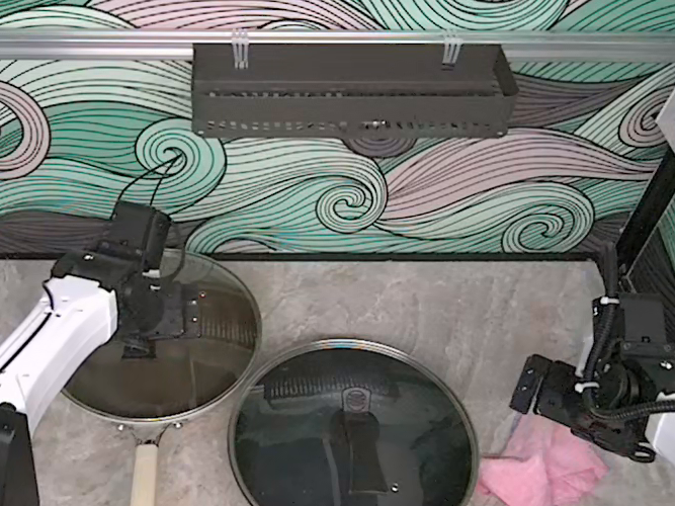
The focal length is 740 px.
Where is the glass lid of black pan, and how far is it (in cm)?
(352, 450), 106.2 cm
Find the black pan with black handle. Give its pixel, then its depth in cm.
(351, 453), 106.2 cm
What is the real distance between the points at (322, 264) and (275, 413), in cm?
27.2
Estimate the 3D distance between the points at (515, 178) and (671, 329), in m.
0.34
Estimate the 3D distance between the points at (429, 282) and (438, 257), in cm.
7.2
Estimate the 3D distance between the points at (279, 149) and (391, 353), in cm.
35.4
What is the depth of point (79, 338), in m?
0.63
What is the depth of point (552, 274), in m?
1.23
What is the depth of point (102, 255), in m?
0.76
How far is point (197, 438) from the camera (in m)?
1.01
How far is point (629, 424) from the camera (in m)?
0.64
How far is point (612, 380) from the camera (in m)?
0.65
